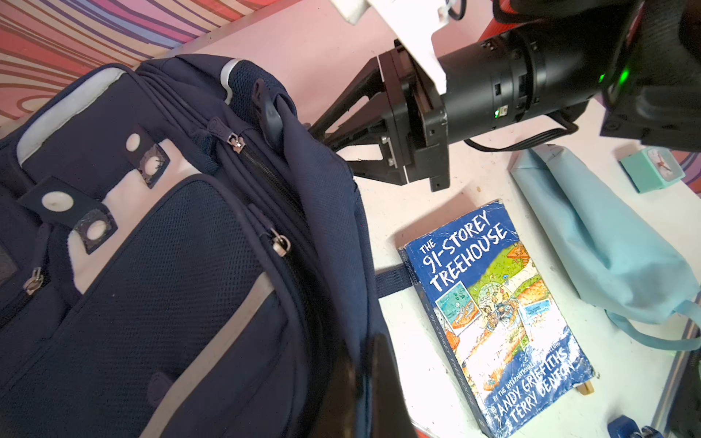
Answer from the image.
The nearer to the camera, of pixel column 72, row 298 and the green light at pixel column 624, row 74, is the green light at pixel column 624, row 74.
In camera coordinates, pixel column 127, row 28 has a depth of 296 millimetres.
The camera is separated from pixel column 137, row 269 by 159 millimetres.
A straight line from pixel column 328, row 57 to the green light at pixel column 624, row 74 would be 331 millimetres long.
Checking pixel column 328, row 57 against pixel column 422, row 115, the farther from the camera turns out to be pixel column 328, row 57.
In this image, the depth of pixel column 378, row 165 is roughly 189 millimetres.
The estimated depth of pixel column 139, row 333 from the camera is 150 millimetres.
